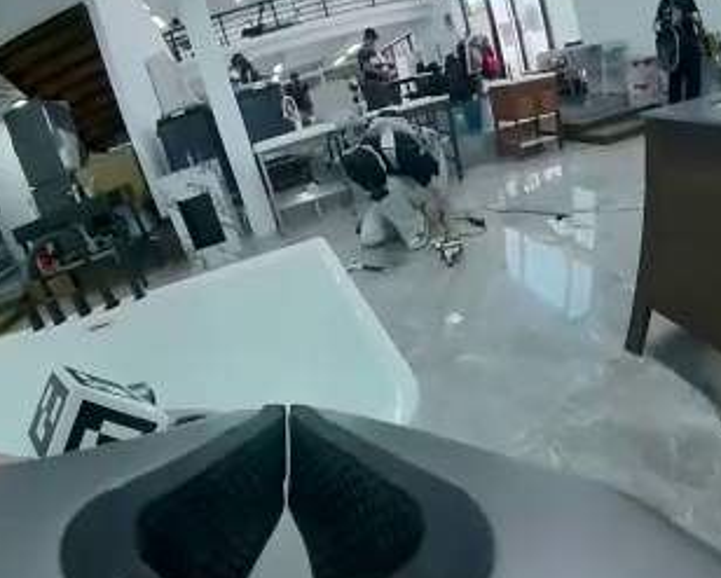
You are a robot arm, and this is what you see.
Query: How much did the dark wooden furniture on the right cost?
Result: I can't tell its price from the photo.
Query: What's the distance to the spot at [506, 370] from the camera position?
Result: Approximately 1.21 meters.
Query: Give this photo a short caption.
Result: Gripper in a busy showroom-like space
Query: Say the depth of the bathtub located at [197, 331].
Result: Approximately 0.88 meters.
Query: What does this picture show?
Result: A gripper's view over a white basin-like surface and a shiny grey floor, with a person crouching near cables and others standing among tables in the background.
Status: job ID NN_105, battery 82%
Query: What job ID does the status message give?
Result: NN_105
